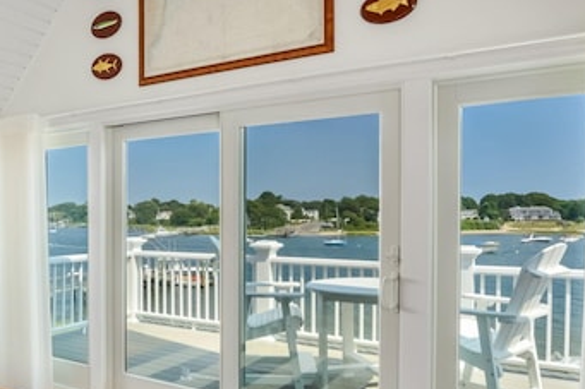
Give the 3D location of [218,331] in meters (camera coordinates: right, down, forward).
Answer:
(-0.43, 0.78, 2.92)

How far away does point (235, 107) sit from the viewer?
2760 millimetres

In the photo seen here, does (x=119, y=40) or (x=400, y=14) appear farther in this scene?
(x=119, y=40)

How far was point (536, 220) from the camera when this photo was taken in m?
2.30

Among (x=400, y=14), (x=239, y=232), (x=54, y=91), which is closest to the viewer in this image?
(x=400, y=14)

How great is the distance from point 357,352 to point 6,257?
2411mm

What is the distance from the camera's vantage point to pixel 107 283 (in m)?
3.14

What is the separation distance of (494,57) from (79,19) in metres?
2.40

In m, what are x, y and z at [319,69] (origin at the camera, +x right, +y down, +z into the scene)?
(0.11, -0.58, 2.51)

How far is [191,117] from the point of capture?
2955mm

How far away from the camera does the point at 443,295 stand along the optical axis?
2.40 m

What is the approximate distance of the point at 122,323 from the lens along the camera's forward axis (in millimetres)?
3182

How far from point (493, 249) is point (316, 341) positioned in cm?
95

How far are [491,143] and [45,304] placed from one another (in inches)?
110

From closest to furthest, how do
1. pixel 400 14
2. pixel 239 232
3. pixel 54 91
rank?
pixel 400 14, pixel 239 232, pixel 54 91

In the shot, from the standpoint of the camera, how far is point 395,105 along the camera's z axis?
8.04 feet

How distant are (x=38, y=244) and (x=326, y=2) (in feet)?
7.60

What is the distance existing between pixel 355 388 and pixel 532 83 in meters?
1.56

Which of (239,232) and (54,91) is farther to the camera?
(54,91)

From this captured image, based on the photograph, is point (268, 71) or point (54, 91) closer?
point (268, 71)

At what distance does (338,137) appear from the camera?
2.59 metres

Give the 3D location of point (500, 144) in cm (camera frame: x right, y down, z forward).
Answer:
(85, -20, 234)

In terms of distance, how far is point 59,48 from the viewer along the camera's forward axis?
10.7 ft
